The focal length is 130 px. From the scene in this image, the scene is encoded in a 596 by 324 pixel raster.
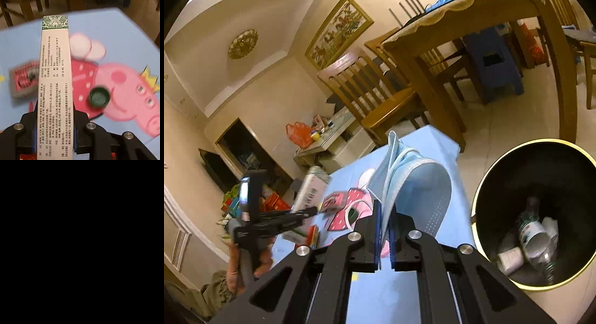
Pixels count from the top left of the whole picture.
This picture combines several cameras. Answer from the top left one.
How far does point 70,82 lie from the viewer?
0.081m

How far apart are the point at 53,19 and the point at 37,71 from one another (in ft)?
0.349

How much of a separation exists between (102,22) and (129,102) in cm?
20.3

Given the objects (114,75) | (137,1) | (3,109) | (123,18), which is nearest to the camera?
(3,109)

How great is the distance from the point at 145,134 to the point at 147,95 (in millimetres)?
68

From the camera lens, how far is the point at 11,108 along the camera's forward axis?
178mm

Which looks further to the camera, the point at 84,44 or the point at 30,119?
the point at 84,44

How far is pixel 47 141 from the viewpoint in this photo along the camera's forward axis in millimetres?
67

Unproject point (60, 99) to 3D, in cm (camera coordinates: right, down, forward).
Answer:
(-1.2, 1.2, 7.7)

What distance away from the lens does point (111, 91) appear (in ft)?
0.653

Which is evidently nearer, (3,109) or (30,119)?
(30,119)

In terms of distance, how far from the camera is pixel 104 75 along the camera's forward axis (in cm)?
21.4

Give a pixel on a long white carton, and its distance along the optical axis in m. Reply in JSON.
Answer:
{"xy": [55, 86], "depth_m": 0.079}

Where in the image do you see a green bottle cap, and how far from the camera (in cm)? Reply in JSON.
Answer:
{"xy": [99, 97], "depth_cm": 18.2}

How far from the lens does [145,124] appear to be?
17.3 centimetres

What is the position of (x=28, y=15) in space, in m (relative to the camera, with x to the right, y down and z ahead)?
(-0.273, -0.362, 0.590)

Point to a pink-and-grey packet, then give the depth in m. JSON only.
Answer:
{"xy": [25, 81], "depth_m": 0.179}

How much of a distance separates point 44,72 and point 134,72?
19.1cm

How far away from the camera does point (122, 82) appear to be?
0.690ft

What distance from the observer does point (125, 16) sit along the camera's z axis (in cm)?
31.1
